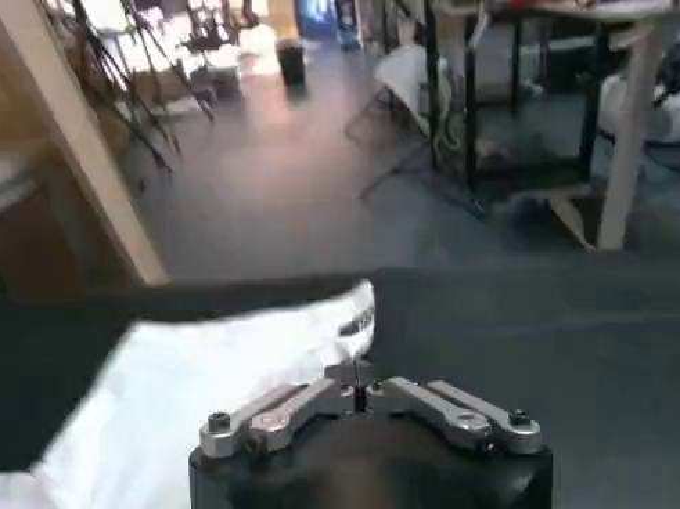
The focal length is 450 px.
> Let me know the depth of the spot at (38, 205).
94.0 cm
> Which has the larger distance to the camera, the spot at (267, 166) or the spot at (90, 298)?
The spot at (267, 166)
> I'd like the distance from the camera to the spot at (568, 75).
357.4 cm
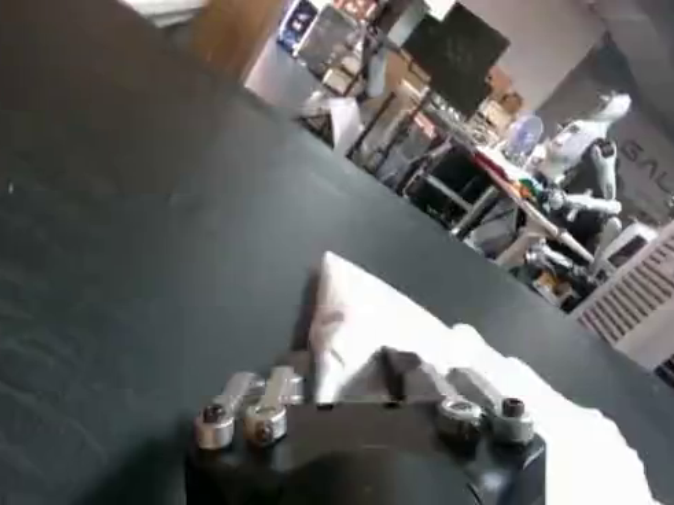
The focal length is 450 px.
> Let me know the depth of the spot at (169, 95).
39.6 cm
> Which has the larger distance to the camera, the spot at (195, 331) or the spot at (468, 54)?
The spot at (468, 54)
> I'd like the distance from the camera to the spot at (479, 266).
59.9 cm
